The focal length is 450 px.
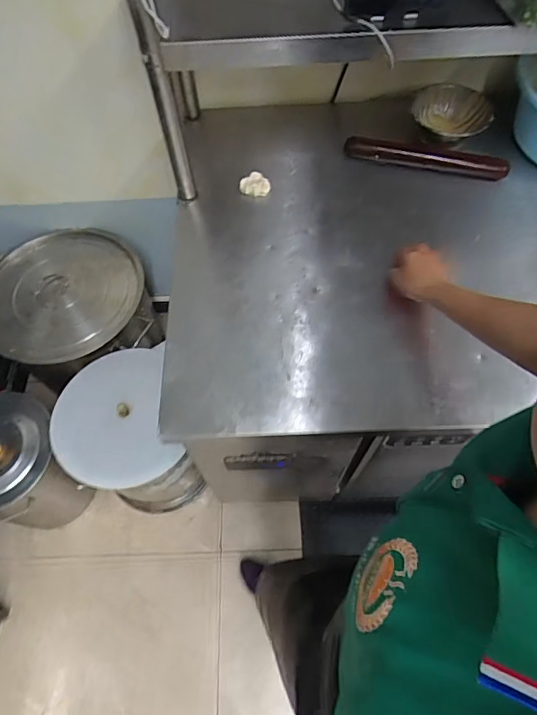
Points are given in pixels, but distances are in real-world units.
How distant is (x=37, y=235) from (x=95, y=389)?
0.626 metres

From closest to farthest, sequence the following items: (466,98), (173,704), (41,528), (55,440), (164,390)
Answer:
1. (164,390)
2. (466,98)
3. (55,440)
4. (173,704)
5. (41,528)

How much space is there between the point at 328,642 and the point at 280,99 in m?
1.064

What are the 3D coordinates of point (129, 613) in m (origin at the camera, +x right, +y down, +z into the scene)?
(-0.415, 0.767, 1.343)

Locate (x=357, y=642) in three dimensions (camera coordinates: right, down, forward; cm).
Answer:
(4.8, 15.6, 24.6)

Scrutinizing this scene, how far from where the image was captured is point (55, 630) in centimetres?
131.6

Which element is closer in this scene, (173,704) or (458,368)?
(458,368)

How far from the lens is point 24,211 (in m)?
1.373

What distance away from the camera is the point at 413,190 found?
2.928ft

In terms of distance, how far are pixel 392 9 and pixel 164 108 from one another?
385 mm

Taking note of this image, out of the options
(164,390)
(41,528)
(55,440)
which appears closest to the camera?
(164,390)

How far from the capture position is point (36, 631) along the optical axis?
4.310 feet

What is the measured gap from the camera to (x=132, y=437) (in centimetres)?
114.9

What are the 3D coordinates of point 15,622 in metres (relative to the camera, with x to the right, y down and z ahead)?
(-0.744, 0.783, 1.323)

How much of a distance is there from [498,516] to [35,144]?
152.4cm

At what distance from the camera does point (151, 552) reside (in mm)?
1413

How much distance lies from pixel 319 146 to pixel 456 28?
34.2cm

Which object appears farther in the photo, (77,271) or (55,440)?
(77,271)

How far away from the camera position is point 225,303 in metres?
0.794

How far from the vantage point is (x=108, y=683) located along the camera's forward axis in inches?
49.51

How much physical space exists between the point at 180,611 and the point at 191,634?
0.231 ft

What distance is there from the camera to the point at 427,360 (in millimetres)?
730

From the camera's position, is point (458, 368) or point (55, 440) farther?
point (55, 440)
